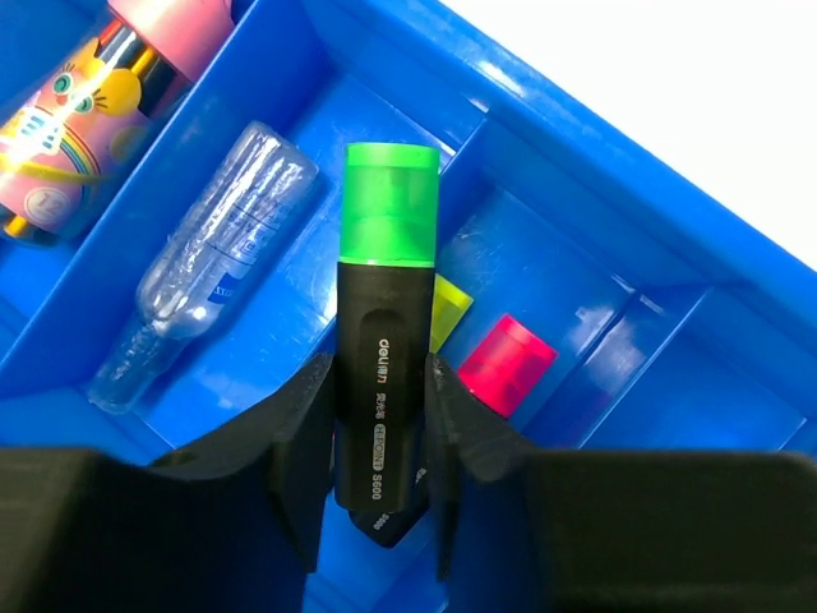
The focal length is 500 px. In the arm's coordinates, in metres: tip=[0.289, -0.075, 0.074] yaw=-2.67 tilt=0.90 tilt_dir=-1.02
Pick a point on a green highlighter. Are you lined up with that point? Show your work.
Green highlighter: pixel (386, 332)
Spot straight below the gripper: (380, 367)
Error right in the image ~ 0.004 m
Error up in the image ~ 0.012 m
Image right, in the arm's axes = (cos(yaw), sin(yaw)) = (cos(-2.67), sin(-2.67)) = (-0.891, -0.454)
Image up, in the arm's axes = (-sin(yaw), cos(yaw)) = (0.454, -0.891)
Move = error right * image right + error up * image up = 0.004 * (-0.891, -0.454) + 0.012 * (0.454, -0.891) = (0.002, -0.013) m
Target = tip + move = (0.289, -0.075) + (0.002, -0.013) = (0.291, -0.088) m
Length of the move = sqrt(0.002**2 + (-0.013)**2) = 0.013 m
Lined up (within 0.02 m)? 0.013 < 0.02, so yes
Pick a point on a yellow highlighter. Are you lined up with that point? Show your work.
Yellow highlighter: pixel (447, 313)
Spot straight below the gripper: (380, 367)
Error right in the image ~ 0.019 m
Error up in the image ~ 0.017 m
Image right, in the arm's axes = (cos(yaw), sin(yaw)) = (cos(-2.67), sin(-2.67)) = (-0.891, -0.454)
Image up, in the arm's axes = (-sin(yaw), cos(yaw)) = (0.454, -0.891)
Move = error right * image right + error up * image up = 0.019 * (-0.891, -0.454) + 0.017 * (0.454, -0.891) = (-0.009, -0.024) m
Target = tip + move = (0.289, -0.075) + (-0.009, -0.024) = (0.280, -0.099) m
Length of the move = sqrt((-0.009)**2 + (-0.024)**2) = 0.026 m
Lined up (within 0.02 m)? 0.026 >= 0.02, so no
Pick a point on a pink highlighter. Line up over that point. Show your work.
Pink highlighter: pixel (507, 364)
Spot straight below the gripper: (380, 367)
Error right in the image ~ 0.042 m
Error up in the image ~ -0.002 m
Image right, in the arm's axes = (cos(yaw), sin(yaw)) = (cos(-2.67), sin(-2.67)) = (-0.891, -0.454)
Image up, in the arm's axes = (-sin(yaw), cos(yaw)) = (0.454, -0.891)
Move = error right * image right + error up * image up = 0.042 * (-0.891, -0.454) + (-0.002) * (0.454, -0.891) = (-0.038, -0.017) m
Target = tip + move = (0.289, -0.075) + (-0.038, -0.017) = (0.251, -0.092) m
Length of the move = sqrt((-0.038)**2 + (-0.017)**2) = 0.042 m
Lined up to begin with (within 0.02 m)? 0.042 >= 0.02, so no
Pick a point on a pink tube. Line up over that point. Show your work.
Pink tube: pixel (104, 104)
Spot straight below the gripper: (380, 367)
Error right in the image ~ -0.108 m
Error up in the image ~ 0.096 m
Image right, in the arm's axes = (cos(yaw), sin(yaw)) = (cos(-2.67), sin(-2.67)) = (-0.891, -0.454)
Image up, in the arm's axes = (-sin(yaw), cos(yaw)) = (0.454, -0.891)
Move = error right * image right + error up * image up = -0.108 * (-0.891, -0.454) + 0.096 * (0.454, -0.891) = (0.140, -0.037) m
Target = tip + move = (0.289, -0.075) + (0.140, -0.037) = (0.429, -0.112) m
Length of the move = sqrt(0.140**2 + (-0.037)**2) = 0.145 m
Lined up to begin with (within 0.02 m)? 0.145 >= 0.02, so no
